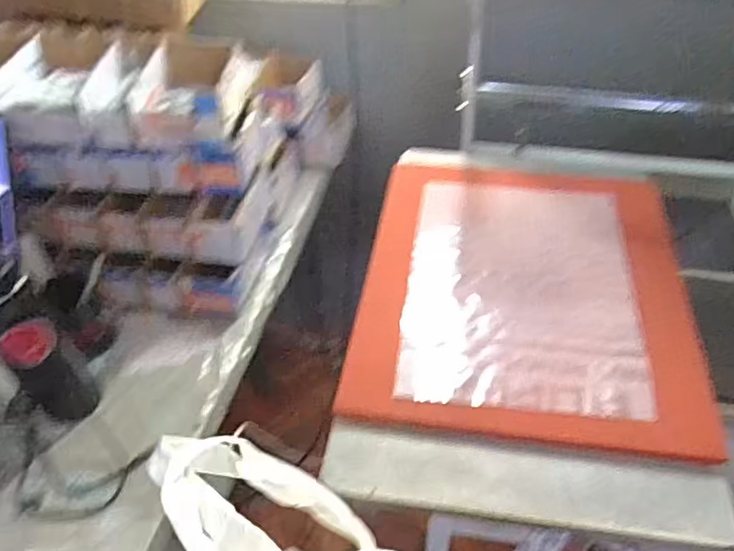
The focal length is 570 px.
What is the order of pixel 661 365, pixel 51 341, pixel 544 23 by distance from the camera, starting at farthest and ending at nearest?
pixel 544 23 > pixel 51 341 > pixel 661 365

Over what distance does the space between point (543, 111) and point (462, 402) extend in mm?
725

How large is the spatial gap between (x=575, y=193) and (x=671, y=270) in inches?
7.12

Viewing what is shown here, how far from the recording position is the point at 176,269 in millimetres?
868

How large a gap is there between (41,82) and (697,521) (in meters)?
0.961

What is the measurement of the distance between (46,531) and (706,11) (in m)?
1.172

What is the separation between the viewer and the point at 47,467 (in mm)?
732

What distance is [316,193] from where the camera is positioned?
3.744 ft

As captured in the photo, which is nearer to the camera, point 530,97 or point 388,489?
point 388,489

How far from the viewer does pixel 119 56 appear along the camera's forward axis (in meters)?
0.829

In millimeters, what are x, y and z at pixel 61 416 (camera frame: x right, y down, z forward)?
(-402, 186, 778)

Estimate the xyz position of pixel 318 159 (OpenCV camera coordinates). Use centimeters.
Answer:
(-9.6, -23.4, 115.1)

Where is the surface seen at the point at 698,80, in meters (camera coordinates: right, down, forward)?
(0.578, -0.339, 0.960)

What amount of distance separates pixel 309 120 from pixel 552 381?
0.744 m

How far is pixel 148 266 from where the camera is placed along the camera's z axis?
858mm

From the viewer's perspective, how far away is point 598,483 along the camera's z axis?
550mm

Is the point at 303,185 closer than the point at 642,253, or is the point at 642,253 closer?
the point at 642,253

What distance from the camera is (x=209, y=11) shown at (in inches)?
43.62

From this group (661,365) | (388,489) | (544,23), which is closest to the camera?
(388,489)

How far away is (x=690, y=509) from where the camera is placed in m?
0.524

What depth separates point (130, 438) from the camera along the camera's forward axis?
2.437ft

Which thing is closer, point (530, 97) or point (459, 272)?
point (459, 272)

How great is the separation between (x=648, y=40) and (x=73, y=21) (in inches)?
40.92
